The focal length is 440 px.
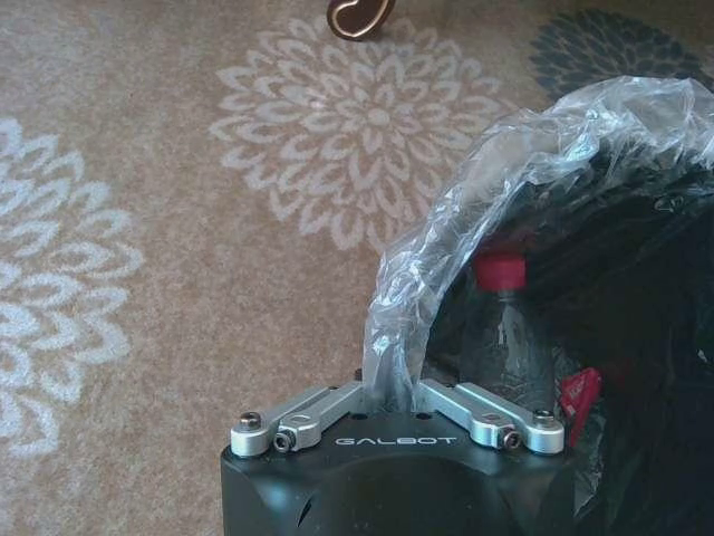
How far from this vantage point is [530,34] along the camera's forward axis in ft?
2.514

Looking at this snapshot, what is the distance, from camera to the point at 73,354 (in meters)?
0.432

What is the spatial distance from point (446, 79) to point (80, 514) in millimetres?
705

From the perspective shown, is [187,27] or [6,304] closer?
[6,304]

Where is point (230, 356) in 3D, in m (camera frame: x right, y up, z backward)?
(-0.134, -0.087, -0.458)

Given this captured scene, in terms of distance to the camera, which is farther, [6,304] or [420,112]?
[420,112]

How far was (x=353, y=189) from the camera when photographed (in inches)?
22.40

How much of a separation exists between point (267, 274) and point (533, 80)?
0.548 m

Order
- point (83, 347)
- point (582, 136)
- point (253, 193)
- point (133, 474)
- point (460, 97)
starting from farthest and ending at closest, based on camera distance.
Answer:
1. point (460, 97)
2. point (253, 193)
3. point (83, 347)
4. point (133, 474)
5. point (582, 136)

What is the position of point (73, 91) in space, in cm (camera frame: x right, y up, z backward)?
(-36.5, 23.3, -55.6)

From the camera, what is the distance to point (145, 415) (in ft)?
1.383

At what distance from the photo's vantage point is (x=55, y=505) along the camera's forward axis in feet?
1.249

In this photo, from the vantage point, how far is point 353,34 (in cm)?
67.2

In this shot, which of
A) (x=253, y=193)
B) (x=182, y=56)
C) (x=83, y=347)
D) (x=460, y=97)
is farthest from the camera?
(x=460, y=97)

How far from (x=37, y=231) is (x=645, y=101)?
55.5cm

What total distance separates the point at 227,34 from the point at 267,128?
0.602 feet

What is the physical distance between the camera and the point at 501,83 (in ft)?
2.300

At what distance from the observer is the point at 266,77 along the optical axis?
620mm

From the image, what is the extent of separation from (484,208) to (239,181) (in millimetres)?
440

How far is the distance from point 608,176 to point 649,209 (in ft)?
0.137

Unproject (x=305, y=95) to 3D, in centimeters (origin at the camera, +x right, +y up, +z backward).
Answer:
(-7.6, 25.2, -62.0)

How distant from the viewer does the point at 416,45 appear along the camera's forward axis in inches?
27.64

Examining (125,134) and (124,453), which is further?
(125,134)
